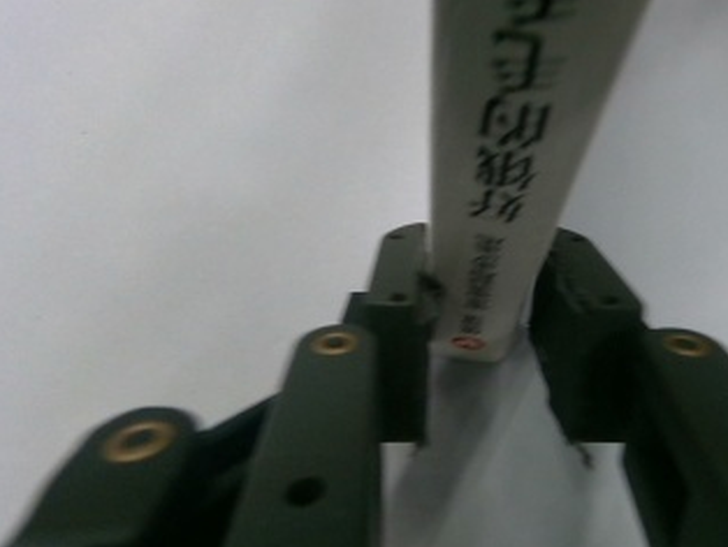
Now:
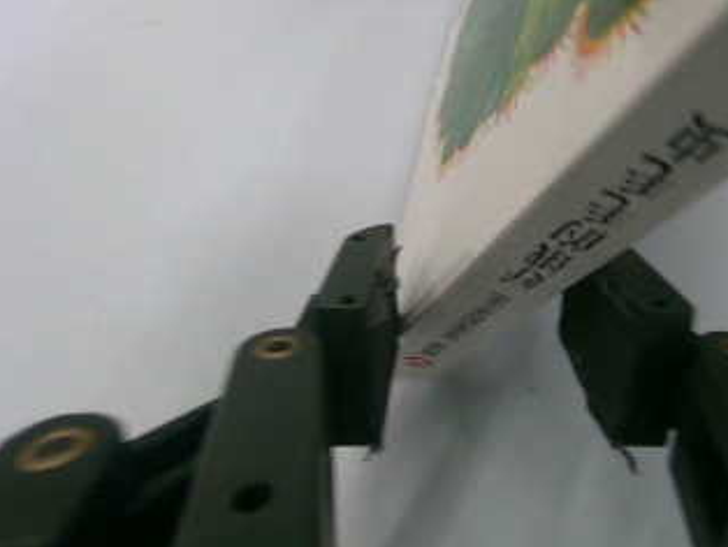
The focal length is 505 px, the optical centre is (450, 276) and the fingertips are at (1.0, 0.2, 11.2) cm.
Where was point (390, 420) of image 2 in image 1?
[432, 417]
